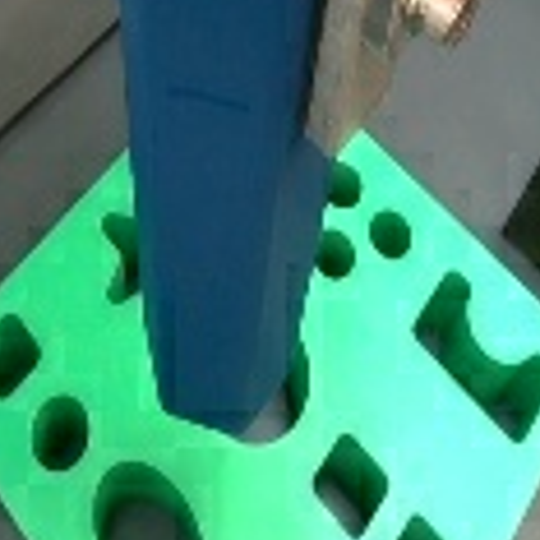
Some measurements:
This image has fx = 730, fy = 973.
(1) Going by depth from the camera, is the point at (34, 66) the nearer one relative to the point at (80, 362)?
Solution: no
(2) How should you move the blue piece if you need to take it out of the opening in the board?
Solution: Grip it firmly and draw it straight out along the opening so it doesn't jam against the edges.
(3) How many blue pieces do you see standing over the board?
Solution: Just one
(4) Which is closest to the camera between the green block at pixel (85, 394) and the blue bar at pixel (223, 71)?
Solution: That's the blue bar.
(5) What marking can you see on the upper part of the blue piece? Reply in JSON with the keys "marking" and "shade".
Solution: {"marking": "short thin line", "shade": "dark"}
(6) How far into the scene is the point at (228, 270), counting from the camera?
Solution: Its depth is about 171 millimeters.
